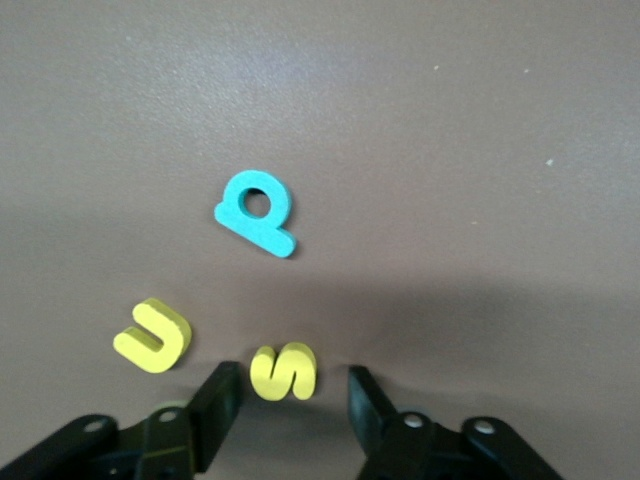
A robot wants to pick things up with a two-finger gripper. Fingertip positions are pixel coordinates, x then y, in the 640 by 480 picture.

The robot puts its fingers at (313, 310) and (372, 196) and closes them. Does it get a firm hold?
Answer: No

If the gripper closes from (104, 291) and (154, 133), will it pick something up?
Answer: No

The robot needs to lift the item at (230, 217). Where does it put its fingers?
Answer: [[237, 263], [298, 155]]

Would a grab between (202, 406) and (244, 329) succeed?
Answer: No

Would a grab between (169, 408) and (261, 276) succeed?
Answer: No

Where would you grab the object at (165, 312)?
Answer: [[110, 302], [208, 368]]

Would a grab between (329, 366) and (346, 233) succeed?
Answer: No

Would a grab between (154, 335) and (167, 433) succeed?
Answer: No

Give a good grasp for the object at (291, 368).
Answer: [[282, 317], [288, 418]]

